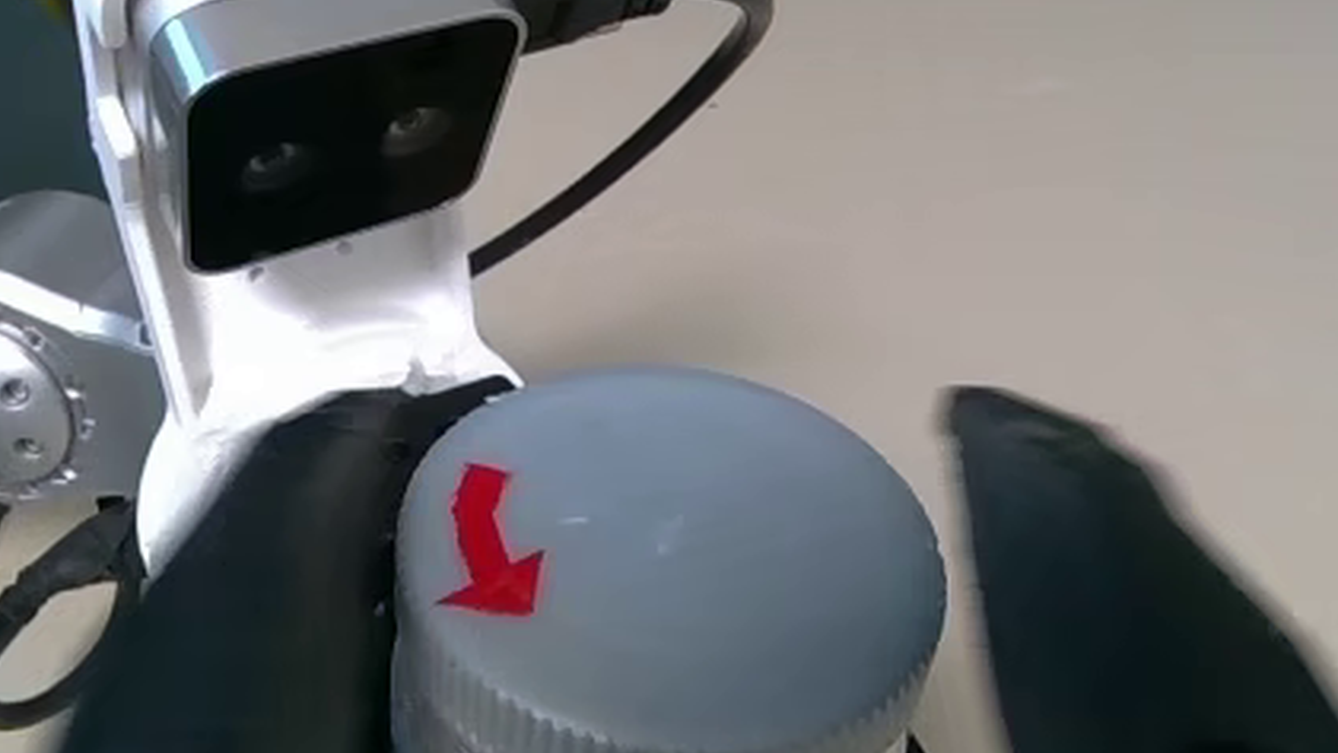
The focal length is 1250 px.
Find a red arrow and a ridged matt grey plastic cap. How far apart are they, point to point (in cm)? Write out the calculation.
Red arrow: pixel (500, 586), depth ≈ 10.5 cm
Ridged matt grey plastic cap: pixel (713, 646), depth ≈ 10.1 cm
Gap in the image plane ≈ 1.8 cm
Depth gap = 10.5 - 10.1 = 0.4 cm
Straight-line distance = sqrt(gap in the image plane^2 + depth gap^2) = sqrt(1.8^2 + 0.4^2) = 1.8 cm
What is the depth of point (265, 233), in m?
0.17
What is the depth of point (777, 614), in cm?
10.4
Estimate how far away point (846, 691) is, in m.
0.10
